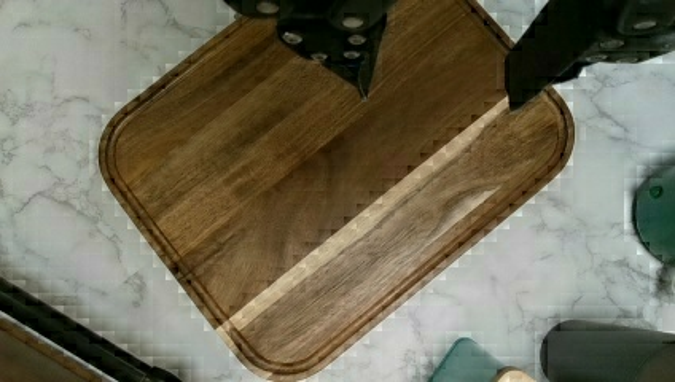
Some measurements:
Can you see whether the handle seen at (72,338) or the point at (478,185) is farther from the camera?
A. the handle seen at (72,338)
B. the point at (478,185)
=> B.
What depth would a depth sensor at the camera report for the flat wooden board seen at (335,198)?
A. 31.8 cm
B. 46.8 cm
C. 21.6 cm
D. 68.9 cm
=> B.
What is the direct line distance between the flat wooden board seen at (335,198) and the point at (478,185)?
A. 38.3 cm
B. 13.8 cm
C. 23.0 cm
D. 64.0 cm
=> B.
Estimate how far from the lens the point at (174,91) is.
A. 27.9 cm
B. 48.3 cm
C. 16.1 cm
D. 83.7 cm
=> B.
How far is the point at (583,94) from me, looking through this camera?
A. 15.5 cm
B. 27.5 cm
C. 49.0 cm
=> C.
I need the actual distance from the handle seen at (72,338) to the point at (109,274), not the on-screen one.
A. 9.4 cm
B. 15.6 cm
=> A.
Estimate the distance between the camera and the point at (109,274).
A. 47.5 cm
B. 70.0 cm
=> A.
